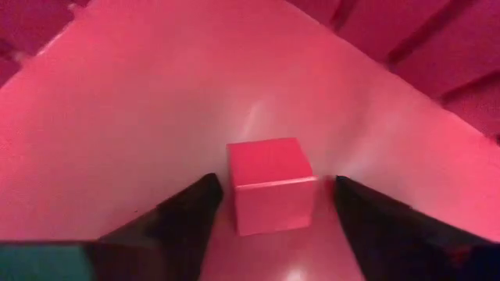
the red block at pixel <275, 183> side-to-side offset (centimeters; count right as positive): -0.2
the red block at pixel <275, 183> above/below tool axis (wrist cam) (centimeters; positive means down): -1.3
